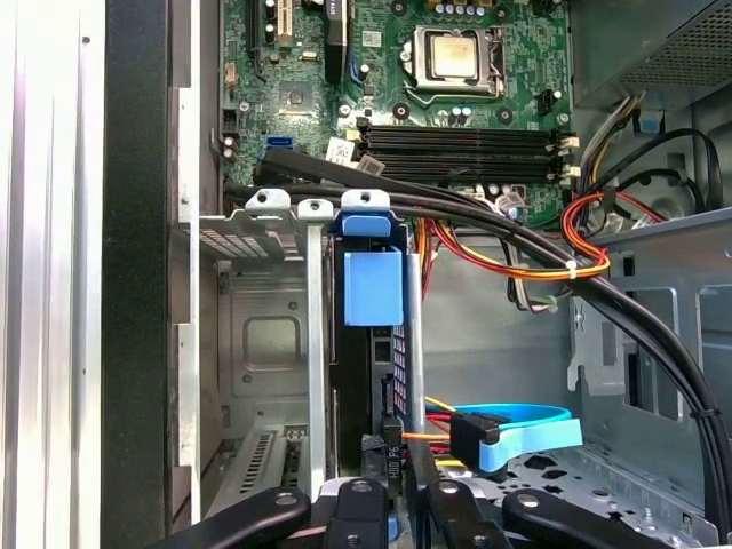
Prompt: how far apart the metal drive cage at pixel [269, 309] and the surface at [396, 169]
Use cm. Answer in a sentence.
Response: The distance is about 12.6 cm.

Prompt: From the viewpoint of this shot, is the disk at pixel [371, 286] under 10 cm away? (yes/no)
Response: No.

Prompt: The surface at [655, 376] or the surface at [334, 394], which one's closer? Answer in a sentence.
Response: The surface at [334, 394] sits closer.

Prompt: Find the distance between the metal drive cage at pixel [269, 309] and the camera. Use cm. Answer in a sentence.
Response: That's 30.5 cm.

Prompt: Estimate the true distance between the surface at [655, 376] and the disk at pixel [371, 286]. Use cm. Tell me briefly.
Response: About 25.4 cm.

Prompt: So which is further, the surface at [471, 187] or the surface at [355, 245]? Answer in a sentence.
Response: The more distant is the surface at [471, 187].

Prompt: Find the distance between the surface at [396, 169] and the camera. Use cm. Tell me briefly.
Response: 30.0 cm or so.

